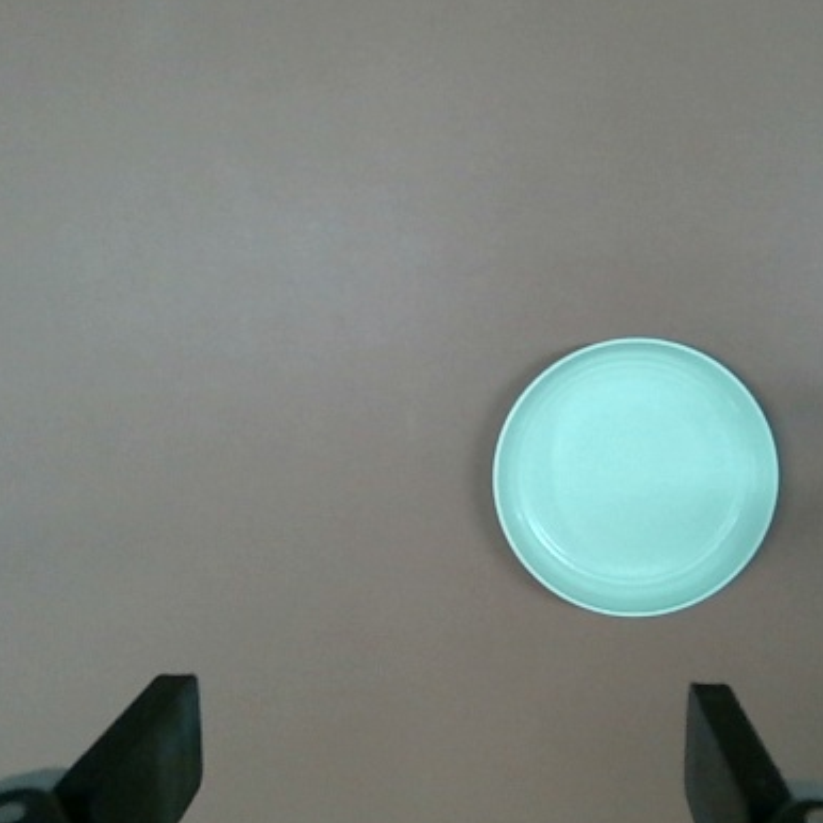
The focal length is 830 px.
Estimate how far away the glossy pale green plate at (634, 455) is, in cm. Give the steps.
True size ≈ 19.7 cm
Edge pixels: (495, 477), (777, 477)
Apparent size = 777 − 495 = 282 px
Depth = focal length × true size / apparent size = 830 × 19.7 / 282 = 58.0 cm
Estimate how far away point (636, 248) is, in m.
0.59
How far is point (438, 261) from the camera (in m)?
0.60
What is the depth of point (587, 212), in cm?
58.9
